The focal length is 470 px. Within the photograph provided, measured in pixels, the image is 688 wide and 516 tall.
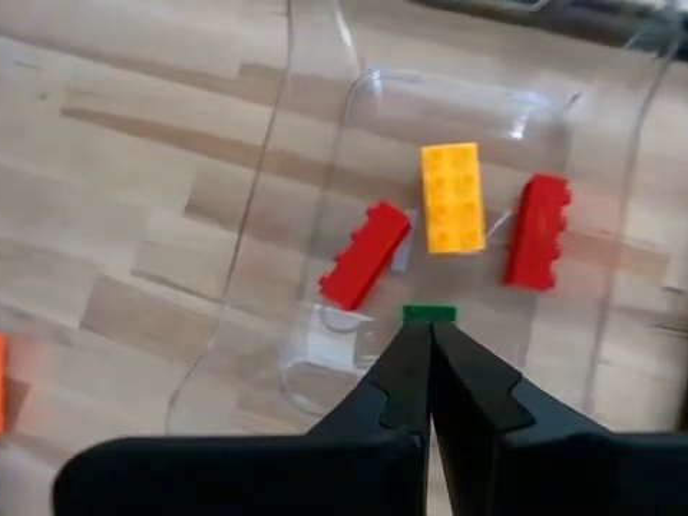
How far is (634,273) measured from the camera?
0.269 meters

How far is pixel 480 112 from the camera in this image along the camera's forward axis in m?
0.296

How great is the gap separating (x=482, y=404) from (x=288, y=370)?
246 mm

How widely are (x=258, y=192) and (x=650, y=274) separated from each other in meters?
0.255

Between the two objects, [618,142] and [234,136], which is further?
[234,136]

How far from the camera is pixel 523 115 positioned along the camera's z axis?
0.291m

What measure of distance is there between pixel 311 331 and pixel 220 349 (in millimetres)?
61

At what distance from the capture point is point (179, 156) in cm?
32.6

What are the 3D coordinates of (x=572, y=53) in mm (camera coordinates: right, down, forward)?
(150, -134, 290)

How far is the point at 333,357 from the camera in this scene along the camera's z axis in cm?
29.5

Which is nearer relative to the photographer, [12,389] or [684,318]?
[684,318]

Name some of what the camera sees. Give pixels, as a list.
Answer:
- clear tub (304, 215)

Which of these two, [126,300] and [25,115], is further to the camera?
[25,115]

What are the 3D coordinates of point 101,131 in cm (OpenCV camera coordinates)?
(-16.8, -8.8, 33.8)

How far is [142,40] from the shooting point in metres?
0.341

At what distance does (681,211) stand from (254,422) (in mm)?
299

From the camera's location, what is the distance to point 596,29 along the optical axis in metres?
0.283

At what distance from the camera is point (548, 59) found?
292 millimetres
